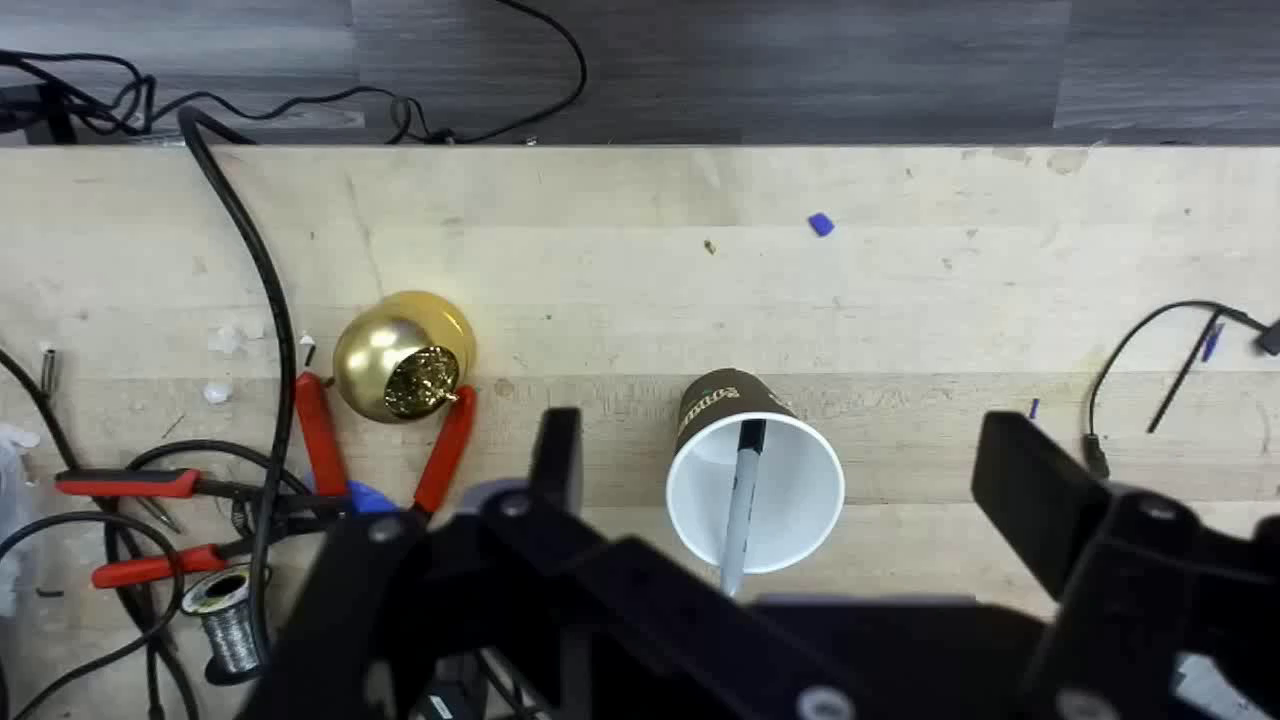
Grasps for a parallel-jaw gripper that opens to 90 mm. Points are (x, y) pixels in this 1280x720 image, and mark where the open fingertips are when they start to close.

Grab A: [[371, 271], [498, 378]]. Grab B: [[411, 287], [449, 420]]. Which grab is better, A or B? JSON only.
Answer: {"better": "B", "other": "slips"}

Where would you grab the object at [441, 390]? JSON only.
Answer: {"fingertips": [[341, 305], [466, 411]]}

